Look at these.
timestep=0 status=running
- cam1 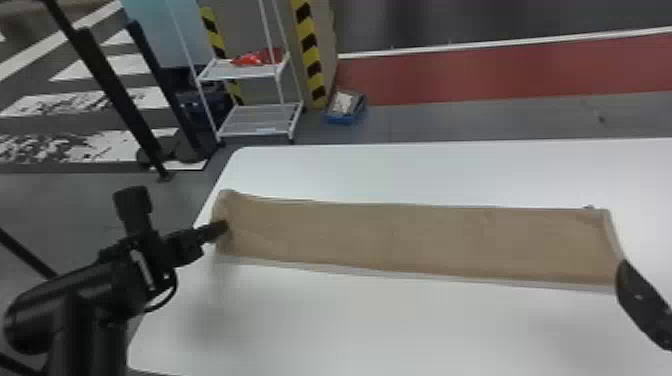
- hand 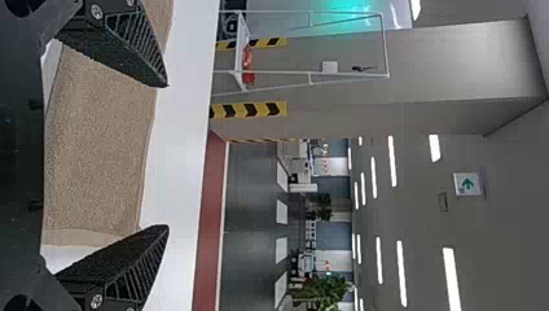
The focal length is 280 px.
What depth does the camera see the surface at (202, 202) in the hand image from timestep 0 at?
The depth is 261 cm.
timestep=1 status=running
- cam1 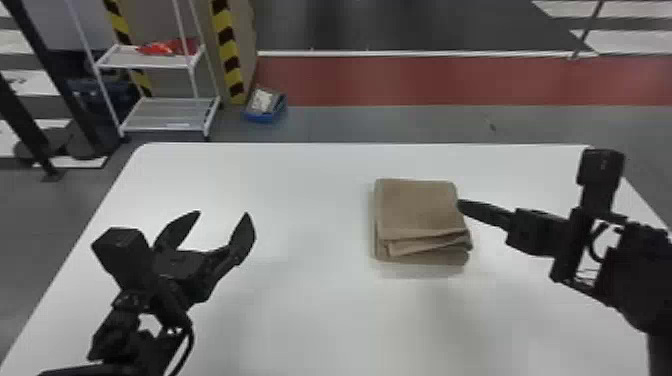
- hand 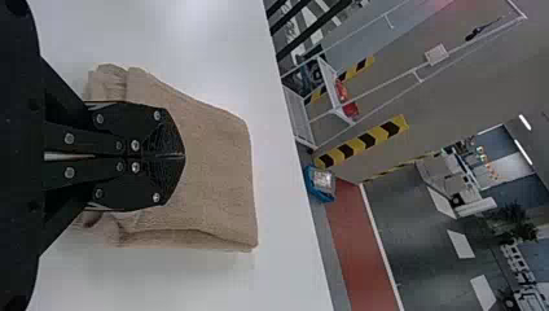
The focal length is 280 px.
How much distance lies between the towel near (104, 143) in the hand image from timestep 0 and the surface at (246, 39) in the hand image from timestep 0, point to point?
The distance is about 217 cm.
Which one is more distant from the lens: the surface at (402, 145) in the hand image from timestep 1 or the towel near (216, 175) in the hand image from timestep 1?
The surface at (402, 145) in the hand image from timestep 1 lies farther out.
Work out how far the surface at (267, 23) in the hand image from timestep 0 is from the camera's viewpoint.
About 252 cm.
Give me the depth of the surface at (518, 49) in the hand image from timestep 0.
210 cm, roughly.
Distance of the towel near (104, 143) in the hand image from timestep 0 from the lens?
It's roughly 35 cm from the lens.
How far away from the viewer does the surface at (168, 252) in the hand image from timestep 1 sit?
Estimated at 27 cm.
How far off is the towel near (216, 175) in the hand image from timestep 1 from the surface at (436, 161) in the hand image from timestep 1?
They're about 710 cm apart.
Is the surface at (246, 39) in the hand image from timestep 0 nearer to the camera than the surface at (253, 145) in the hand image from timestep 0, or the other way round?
It's the surface at (246, 39) in the hand image from timestep 0.
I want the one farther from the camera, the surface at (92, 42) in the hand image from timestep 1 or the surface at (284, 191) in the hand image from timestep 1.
The surface at (284, 191) in the hand image from timestep 1.
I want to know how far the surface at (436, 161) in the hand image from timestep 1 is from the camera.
It's roughly 639 cm from the lens.
